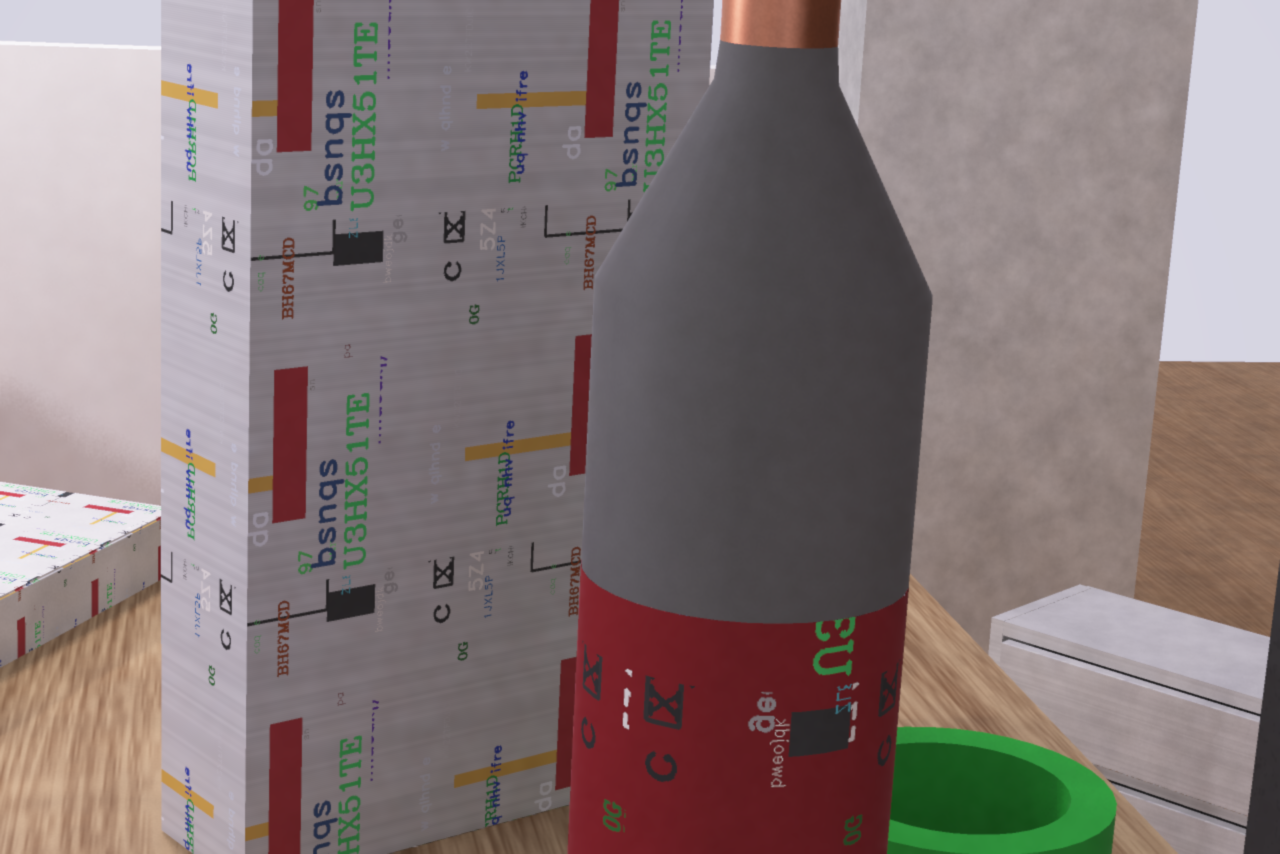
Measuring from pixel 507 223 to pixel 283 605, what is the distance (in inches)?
5.75

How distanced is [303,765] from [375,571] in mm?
69

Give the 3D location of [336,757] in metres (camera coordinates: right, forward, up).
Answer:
(-0.102, 0.769, -0.111)

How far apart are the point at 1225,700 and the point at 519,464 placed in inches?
52.65

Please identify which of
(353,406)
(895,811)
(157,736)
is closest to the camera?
(353,406)

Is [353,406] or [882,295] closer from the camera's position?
[882,295]

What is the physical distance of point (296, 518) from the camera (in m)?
0.74

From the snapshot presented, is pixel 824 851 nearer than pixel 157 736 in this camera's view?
Yes

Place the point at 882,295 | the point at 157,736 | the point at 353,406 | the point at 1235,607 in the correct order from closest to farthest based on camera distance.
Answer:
the point at 882,295
the point at 353,406
the point at 157,736
the point at 1235,607

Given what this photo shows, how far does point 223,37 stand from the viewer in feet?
2.31

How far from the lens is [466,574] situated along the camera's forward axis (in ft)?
2.58

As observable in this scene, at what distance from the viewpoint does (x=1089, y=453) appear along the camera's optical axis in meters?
3.39

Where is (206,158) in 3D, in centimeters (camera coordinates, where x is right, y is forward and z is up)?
(-13.6, 72.0, 8.4)

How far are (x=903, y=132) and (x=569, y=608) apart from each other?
247.1 centimetres

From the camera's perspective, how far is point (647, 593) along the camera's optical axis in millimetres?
581

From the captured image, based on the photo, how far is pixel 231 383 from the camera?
724 mm

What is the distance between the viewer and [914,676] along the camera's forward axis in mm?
994

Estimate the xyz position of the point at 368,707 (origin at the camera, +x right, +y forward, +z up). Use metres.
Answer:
(-0.091, 0.773, -0.094)

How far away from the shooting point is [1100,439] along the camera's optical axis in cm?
338.4

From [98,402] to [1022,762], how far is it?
830 millimetres

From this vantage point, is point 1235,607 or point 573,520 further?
point 1235,607

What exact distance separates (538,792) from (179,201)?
250mm

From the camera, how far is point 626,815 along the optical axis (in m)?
0.60
